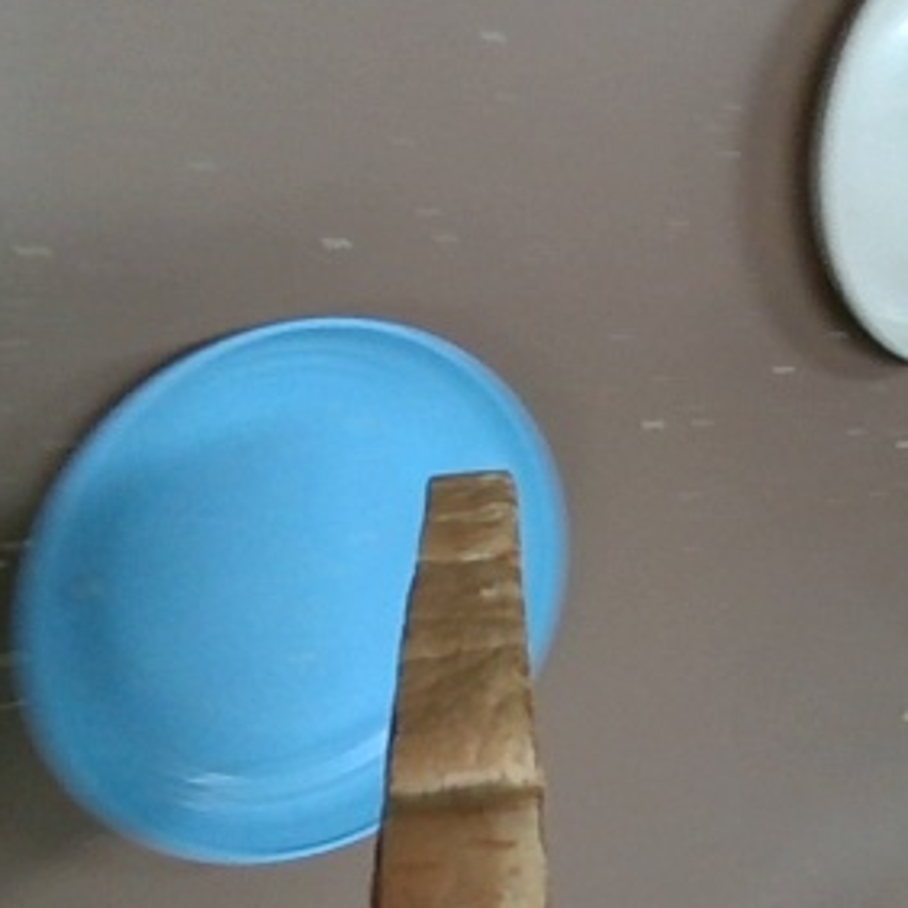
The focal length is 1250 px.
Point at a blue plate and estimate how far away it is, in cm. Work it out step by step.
Pixel: (223, 552)
Edge pixels: (70, 792), (487, 375)
Size in pixels = √((487 − 70)² + (792 − 375)²) = 590 px
Actual size ≈ 20.0 cm
Distance from the camera = focal length × actual size ÷ size in pixels = 1250 × 20.0 ÷ 590 = 42.4 cm
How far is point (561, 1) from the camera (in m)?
0.45
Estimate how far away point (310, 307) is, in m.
0.43
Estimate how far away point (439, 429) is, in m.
0.46
